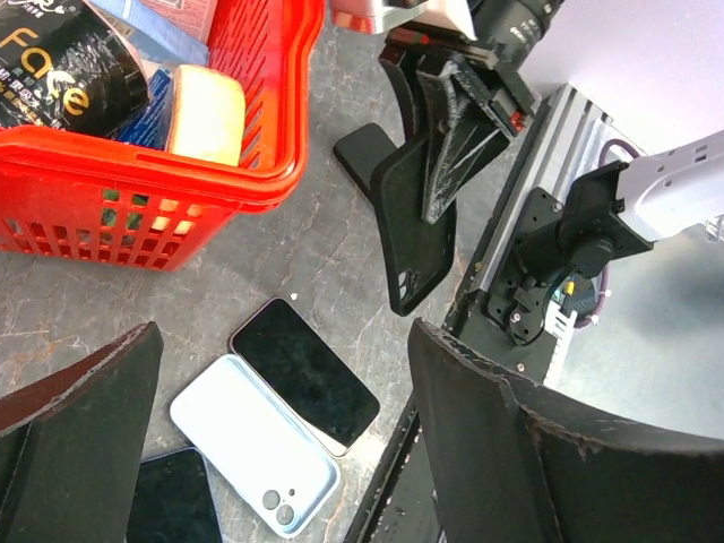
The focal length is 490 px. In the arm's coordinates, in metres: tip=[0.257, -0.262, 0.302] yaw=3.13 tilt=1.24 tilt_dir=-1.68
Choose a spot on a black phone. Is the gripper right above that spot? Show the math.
Black phone: at (275, 342)
Going straight down, the gripper lands at: (193, 407)
Gap right in the image ≈ 0.070 m
Gap up in the image ≈ 0.060 m
Image right, in the arm's axes = (cos(yaw), sin(yaw)) = (cos(3.13), sin(3.13)) = (-1.000, 0.012)
Image up, in the arm's axes = (-sin(yaw), cos(yaw)) = (-0.012, -1.000)
Move = gap right × image right + gap up × image up = 0.070 × (-1.000, 0.012) + 0.060 × (-0.012, -1.000) = (-0.071, -0.059) m
Goal = tip + move = (0.257, -0.262) + (-0.071, -0.059) = (0.186, -0.321) m
Distance to move = √((-0.071)² + (-0.059)²) = 0.092 m
Lined up (within 0.02 m)? 0.092 ≥ 0.02, so no
